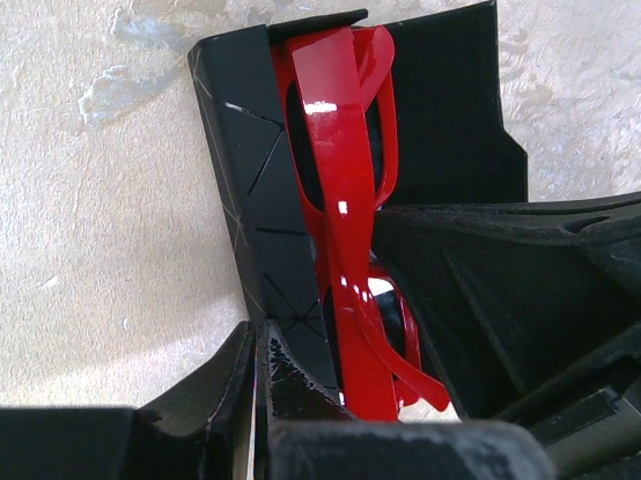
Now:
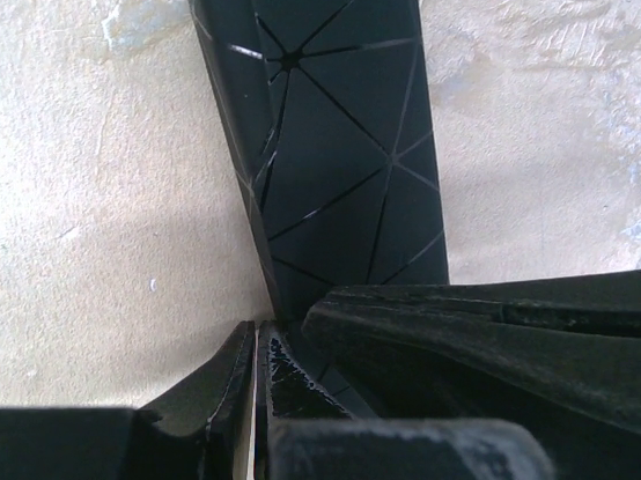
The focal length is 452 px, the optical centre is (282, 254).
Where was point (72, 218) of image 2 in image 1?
[52, 268]
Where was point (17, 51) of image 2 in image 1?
[4, 127]
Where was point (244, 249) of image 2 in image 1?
[207, 289]
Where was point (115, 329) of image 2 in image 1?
[91, 364]
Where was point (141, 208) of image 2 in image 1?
[114, 257]
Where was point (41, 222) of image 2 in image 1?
[23, 273]
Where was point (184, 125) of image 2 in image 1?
[151, 184]
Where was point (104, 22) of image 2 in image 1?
[80, 100]
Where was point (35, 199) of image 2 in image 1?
[18, 253]
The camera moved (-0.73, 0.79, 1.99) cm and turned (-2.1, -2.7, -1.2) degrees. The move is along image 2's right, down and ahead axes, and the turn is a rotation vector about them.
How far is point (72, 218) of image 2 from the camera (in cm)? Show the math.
Match in image 1: (52, 268)
Lens distortion: small
Without the rotation = (52, 268) rotated by (2.1, 2.7, 1.2) degrees = (78, 247)
Parallax in y = 247 - 218 = 29 px
Pixels from centre = 247 - 254 = -7 px
Depth = (focal length · move down - pixels from centre · move ahead) / parallax = (452 · 0.79 - (-7) · 1.99) / 29 = (357.08 - (-13.93)) / 29 = 371.01 / 29 = 12.8 cm
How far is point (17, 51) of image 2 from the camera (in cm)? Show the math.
Match in image 1: (4, 127)
Lens distortion: small
Without the rotation = (4, 127) rotated by (2.1, 2.7, 1.2) degrees = (32, 107)
Parallax in y = 107 - 51 = 56 px
Pixels from centre = 107 - 254 = -147 px
Depth = (focal length · move down - pixels from centre · move ahead) / parallax = (452 · 0.79 - (-147) · 1.99) / 56 = (357.08 - (-292.53)) / 56 = 649.61 / 56 = 11.6 cm
